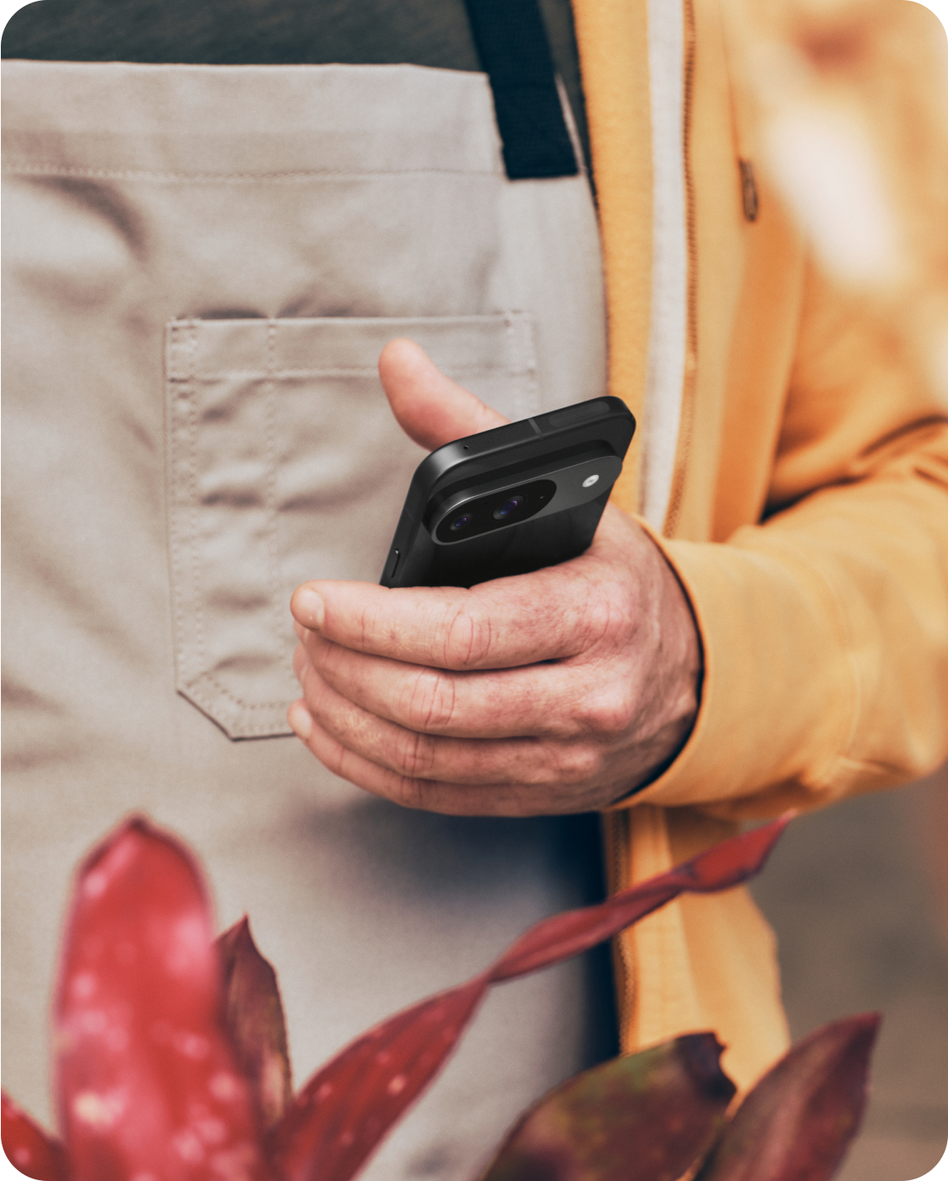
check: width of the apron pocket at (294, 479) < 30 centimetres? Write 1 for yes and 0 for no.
1

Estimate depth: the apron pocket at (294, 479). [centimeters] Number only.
46.0

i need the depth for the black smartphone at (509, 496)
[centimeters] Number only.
34.0

